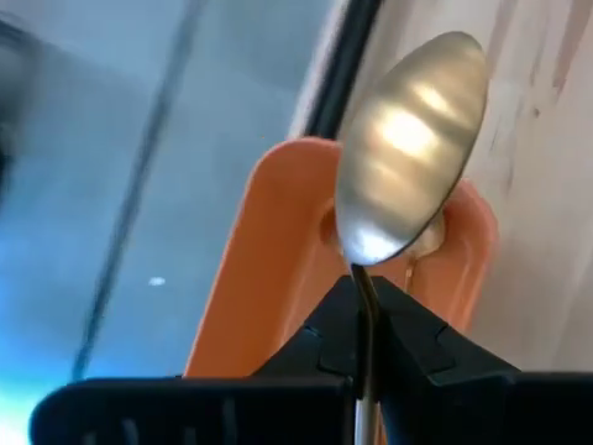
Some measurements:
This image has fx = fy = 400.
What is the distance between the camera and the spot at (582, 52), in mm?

~225 mm

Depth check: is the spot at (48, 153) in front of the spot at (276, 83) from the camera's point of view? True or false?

false

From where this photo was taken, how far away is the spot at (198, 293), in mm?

~1553 mm

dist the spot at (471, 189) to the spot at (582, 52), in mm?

~136 mm

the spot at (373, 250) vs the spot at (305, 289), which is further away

the spot at (305, 289)

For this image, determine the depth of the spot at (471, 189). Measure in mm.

~175 mm

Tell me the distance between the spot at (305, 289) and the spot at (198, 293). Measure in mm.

~1330 mm

